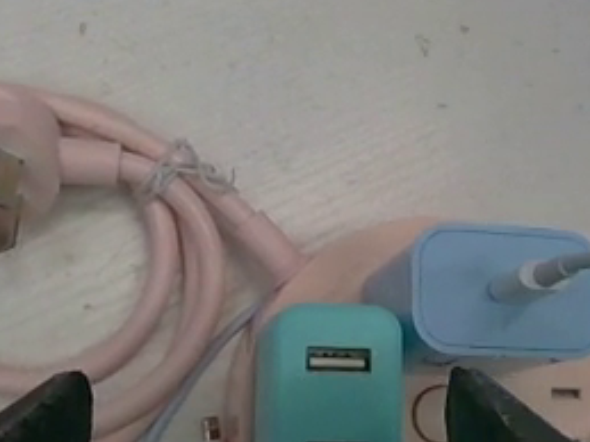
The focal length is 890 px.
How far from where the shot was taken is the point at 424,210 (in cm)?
26.1

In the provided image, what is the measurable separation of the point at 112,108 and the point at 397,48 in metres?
0.088

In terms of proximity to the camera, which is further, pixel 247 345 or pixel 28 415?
pixel 247 345

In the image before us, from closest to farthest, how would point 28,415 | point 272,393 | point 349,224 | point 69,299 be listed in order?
point 28,415, point 272,393, point 69,299, point 349,224

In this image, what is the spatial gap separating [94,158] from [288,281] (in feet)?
0.188

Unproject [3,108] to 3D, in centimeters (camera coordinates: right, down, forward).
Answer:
(-6.9, -2.6, 21.1)

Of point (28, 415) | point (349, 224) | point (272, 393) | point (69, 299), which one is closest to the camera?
point (28, 415)

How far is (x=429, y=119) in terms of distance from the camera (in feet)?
0.881

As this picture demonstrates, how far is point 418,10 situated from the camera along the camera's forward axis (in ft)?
0.908

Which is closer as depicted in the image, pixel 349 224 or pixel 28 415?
pixel 28 415

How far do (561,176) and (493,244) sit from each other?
0.102 m

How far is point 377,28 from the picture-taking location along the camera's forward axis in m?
0.272

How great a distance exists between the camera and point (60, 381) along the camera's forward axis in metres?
0.140

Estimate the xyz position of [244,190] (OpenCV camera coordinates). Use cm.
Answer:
(-1.4, -0.9, 25.2)

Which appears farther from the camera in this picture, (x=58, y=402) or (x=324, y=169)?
(x=324, y=169)

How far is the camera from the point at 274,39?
0.265 metres

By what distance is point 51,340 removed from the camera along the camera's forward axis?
0.760 feet

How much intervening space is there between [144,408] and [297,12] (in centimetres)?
12.4

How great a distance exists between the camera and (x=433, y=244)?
0.180m

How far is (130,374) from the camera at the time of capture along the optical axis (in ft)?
0.767

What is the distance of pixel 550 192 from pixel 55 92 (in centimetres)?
14.9

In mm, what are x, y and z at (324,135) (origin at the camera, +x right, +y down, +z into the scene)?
(9, -25, 261)
